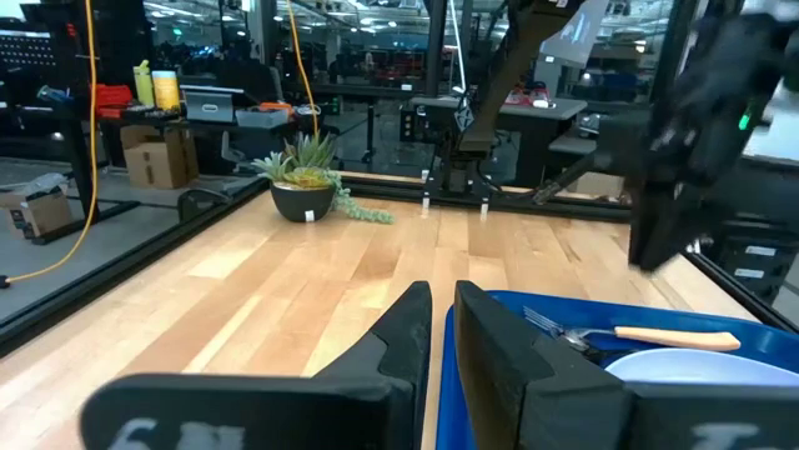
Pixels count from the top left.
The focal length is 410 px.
[request] From the fingertips, how would one move along the gripper's axes to arrive at the fork, in cm?
[reply] 30 to the right, then 18 down, then 23 forward
